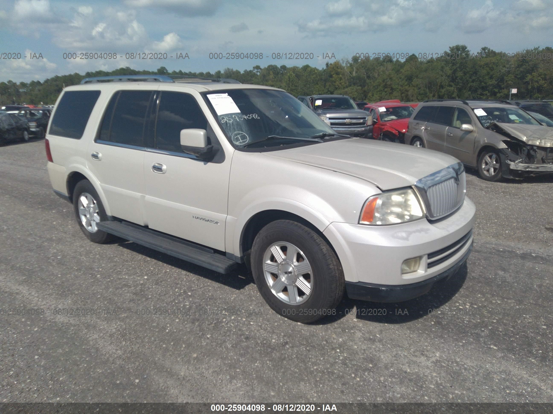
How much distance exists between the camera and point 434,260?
3285mm

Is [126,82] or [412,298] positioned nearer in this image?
[412,298]

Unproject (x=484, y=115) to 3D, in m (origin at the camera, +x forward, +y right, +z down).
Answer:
(10.03, 4.91, -2.17)

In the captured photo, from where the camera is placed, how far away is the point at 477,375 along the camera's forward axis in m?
2.96

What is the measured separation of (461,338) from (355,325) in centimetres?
84

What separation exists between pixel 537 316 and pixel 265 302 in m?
2.41

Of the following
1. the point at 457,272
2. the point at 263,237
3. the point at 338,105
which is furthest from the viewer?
the point at 338,105

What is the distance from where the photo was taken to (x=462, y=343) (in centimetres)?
333

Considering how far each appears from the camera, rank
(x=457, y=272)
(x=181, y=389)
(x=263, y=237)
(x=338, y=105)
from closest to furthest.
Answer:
(x=181, y=389) < (x=263, y=237) < (x=457, y=272) < (x=338, y=105)

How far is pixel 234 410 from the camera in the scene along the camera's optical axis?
8.84ft

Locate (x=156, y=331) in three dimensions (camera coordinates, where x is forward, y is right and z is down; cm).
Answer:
(359, -101, 106)

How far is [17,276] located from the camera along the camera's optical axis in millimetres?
4789

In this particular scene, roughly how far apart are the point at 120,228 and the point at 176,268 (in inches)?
32.1

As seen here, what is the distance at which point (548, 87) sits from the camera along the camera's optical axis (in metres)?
48.5

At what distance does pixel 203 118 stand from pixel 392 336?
2.60 metres

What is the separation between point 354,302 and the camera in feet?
13.3

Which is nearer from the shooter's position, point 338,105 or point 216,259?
point 216,259

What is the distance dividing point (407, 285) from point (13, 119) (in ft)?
74.1

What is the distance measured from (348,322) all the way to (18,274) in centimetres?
374

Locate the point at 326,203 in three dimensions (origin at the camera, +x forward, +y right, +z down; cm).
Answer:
(324, 38, -3)

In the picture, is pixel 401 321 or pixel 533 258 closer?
pixel 401 321

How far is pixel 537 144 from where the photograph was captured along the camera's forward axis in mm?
8891

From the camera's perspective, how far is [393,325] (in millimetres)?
3639
